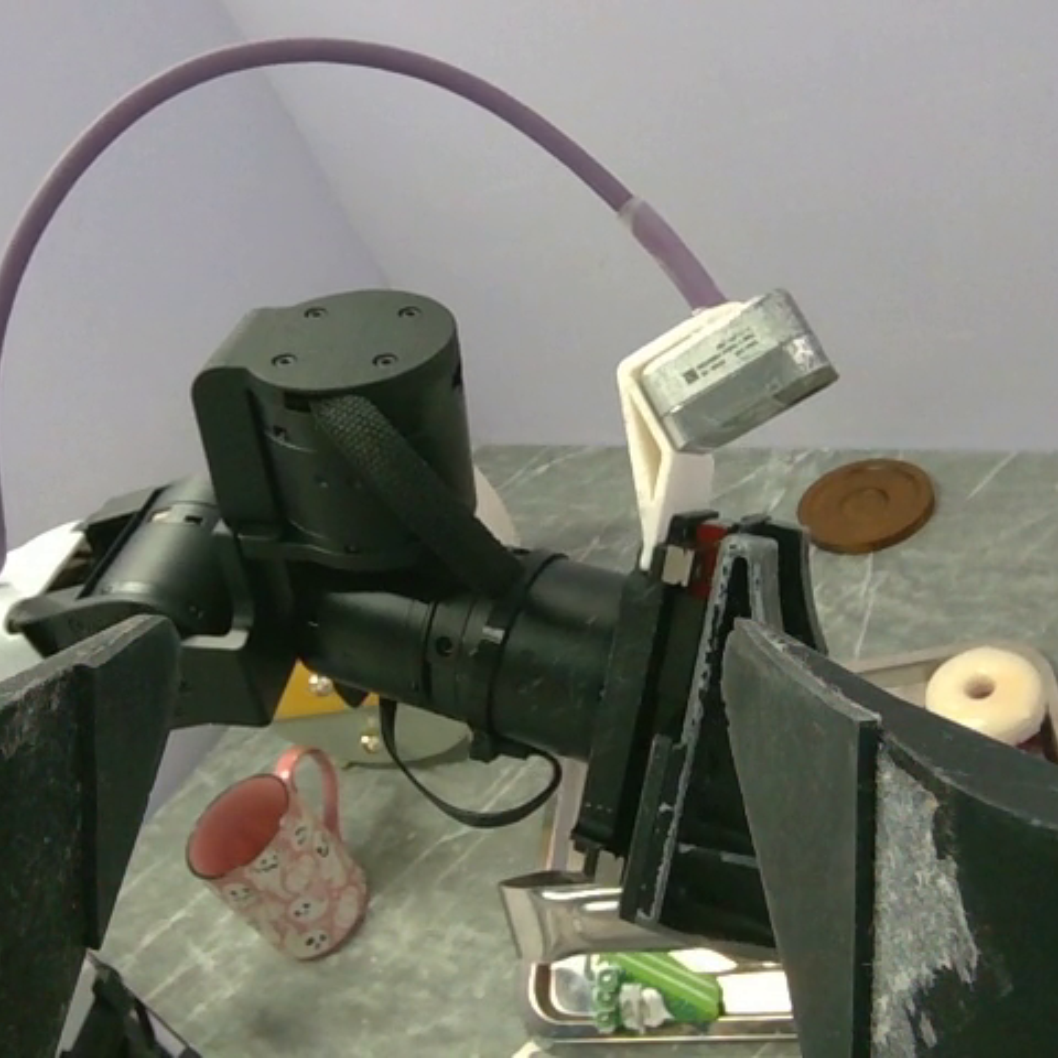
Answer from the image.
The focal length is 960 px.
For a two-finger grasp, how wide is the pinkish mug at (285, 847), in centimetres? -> That'd be about 14.4 cm.
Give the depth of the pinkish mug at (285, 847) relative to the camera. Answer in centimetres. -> It's about 66.5 cm away.
